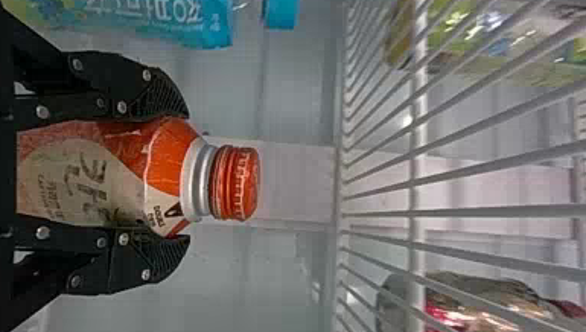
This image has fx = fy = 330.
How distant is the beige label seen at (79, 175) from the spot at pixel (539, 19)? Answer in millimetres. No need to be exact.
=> Approximately 287 mm.
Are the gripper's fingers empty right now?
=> No, the fingers are holding a bottle.
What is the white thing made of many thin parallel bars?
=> It is a white wire rack or shelf.
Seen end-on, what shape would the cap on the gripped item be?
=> Round
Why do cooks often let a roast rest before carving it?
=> Resting helps the meat hold on to its juices when it is cut.
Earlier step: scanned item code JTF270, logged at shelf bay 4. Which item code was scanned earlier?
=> JTF270
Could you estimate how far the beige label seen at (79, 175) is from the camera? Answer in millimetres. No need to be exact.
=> 154 mm or so.
